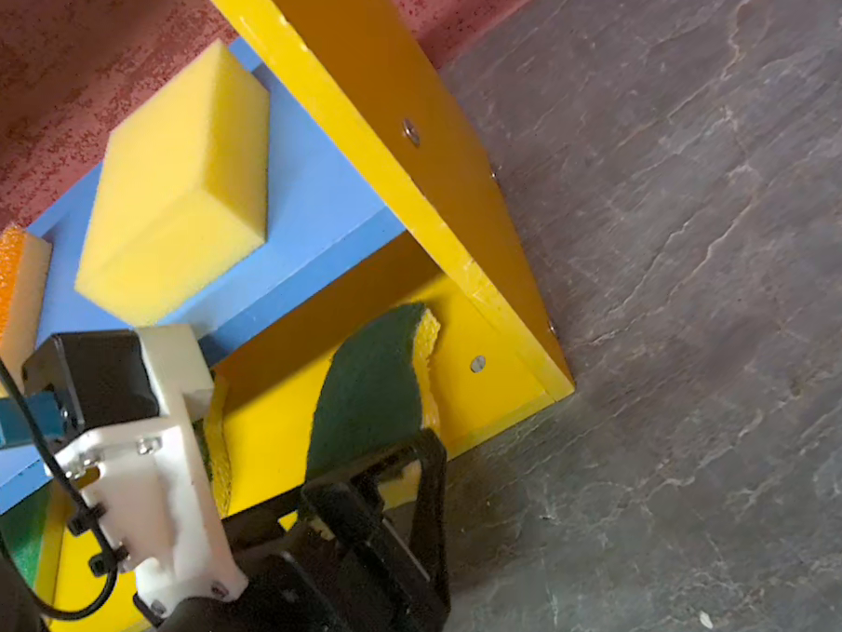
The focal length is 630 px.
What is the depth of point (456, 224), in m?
0.233
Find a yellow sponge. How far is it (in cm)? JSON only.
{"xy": [179, 221], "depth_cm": 22.5}
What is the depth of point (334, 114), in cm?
18.0
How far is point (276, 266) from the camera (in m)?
0.226
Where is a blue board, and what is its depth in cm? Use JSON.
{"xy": [333, 221], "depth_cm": 22.0}
